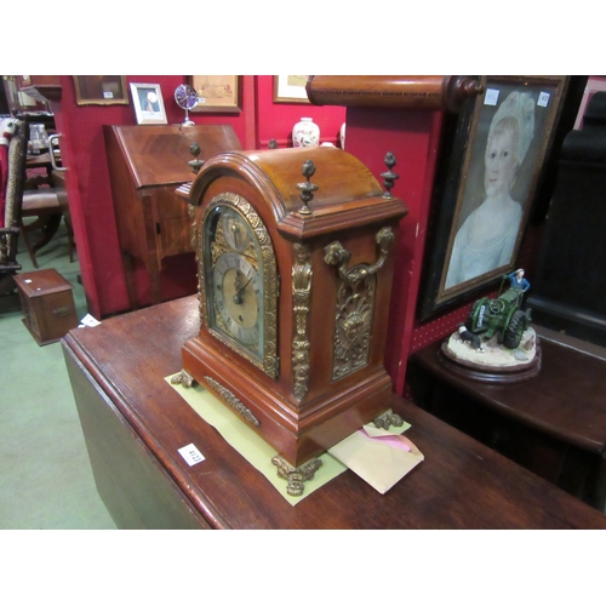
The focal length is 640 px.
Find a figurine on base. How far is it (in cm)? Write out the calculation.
Pixel: (496, 337)
Edge pixels: (473, 377), (527, 281)
Apparent size = √((527 − 473)² + (377 − 281)²) = 110 px
Real size ≈ 17.6 cm
Distance from the camera = focal length × real size ÷ apparent size = 640 × 17.6 ÷ 110 = 102.4 cm
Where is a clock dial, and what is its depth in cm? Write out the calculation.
Pixel: (240, 280)
Edge pixels: (226, 193), (267, 372)
Apparent size = √((267 − 226)² + (372 − 193)²) = 184 px
Real size ≈ 24.1 cm
Distance from the camera = focal length × real size ÷ apparent size = 640 × 24.1 ÷ 184 = 83.8 cm
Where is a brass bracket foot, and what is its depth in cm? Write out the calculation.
Pixel: (296, 474)
Edge pixels: (278, 473), (313, 474)
Apparent size = √((313 − 278)² + (474 − 473)²) = 35 px
Real size ≈ 4.4 cm
Distance from the camera = focal length × real size ÷ apparent size = 640 × 4.4 ÷ 35 = 80.5 cm
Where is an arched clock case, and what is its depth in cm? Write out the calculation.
Pixel: (293, 295)
Edge pixels: (286, 149), (296, 489)
Apparent size = √((296 − 286)² + (489 − 149)²) = 340 px
Real size ≈ 42.7 cm
Distance from the camera = focal length × real size ÷ apparent size = 640 × 42.7 ÷ 340 = 80.4 cm
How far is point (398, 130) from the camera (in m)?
0.877
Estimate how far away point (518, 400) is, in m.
0.960
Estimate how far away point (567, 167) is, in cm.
108.4
